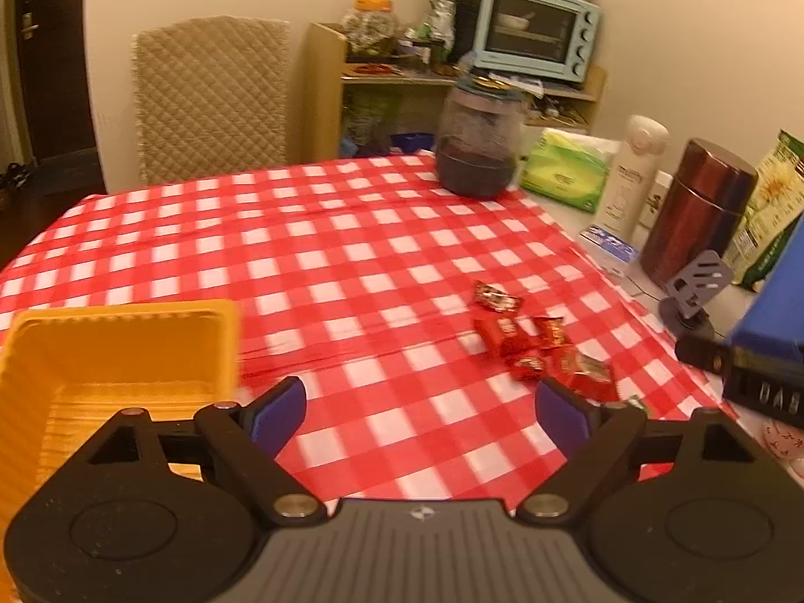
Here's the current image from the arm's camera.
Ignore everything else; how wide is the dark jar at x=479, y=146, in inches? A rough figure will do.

5

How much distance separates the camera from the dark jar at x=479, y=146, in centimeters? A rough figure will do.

57

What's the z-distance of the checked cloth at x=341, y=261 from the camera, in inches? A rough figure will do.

18

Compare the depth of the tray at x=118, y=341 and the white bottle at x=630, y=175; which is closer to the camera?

tray

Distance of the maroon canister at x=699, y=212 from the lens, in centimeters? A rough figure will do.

45

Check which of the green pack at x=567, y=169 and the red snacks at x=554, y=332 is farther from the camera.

green pack

